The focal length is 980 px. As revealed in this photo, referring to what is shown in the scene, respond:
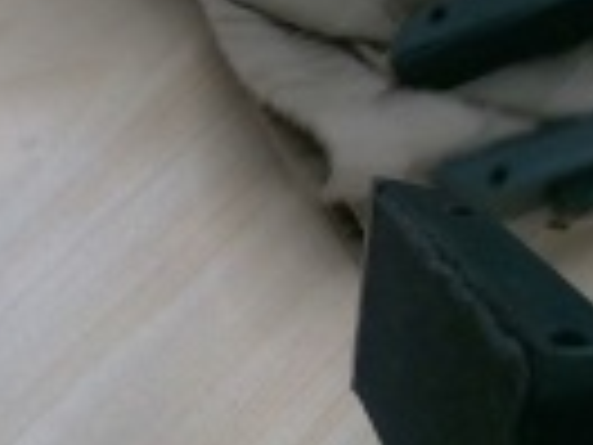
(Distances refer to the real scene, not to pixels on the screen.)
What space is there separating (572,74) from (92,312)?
0.105 m

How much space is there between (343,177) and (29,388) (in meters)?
0.075

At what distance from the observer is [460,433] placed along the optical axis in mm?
85

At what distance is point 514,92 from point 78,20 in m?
0.094

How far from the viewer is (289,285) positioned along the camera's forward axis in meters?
0.207

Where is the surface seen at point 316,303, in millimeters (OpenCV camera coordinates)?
(3, 17, 208)

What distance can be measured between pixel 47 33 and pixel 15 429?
0.300 ft

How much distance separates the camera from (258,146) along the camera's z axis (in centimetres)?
22.2

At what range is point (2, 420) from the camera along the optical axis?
16.9 centimetres

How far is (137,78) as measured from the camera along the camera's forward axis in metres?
0.217

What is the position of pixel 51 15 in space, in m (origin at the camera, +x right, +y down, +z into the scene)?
(-0.056, -0.047, 0.216)

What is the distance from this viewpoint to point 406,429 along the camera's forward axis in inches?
3.73

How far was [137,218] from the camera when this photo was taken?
0.656 feet

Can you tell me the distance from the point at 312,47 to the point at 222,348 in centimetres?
6.7

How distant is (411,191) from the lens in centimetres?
10.4

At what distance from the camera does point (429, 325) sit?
0.090 meters

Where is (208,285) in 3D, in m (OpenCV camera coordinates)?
(-0.018, 0.013, 0.199)
